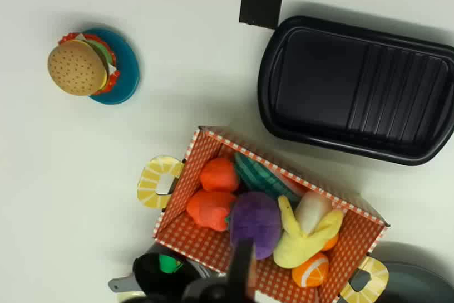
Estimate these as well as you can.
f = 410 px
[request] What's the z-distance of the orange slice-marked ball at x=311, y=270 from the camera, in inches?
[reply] 22.3 in.
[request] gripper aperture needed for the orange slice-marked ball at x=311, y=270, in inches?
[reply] 2.2 in.
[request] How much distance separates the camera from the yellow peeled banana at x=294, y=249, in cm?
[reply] 53.3 cm.
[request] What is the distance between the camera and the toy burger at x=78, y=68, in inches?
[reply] 19.9 in.
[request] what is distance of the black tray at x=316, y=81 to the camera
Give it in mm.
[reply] 542 mm.
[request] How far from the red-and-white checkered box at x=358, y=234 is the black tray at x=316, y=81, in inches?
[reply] 8.4 in.
